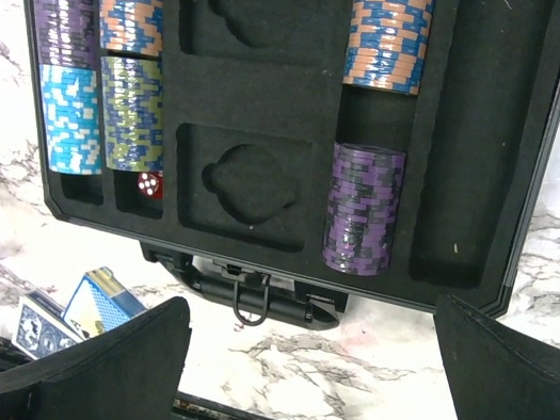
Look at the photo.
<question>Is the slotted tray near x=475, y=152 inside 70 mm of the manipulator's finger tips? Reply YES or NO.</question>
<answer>NO</answer>
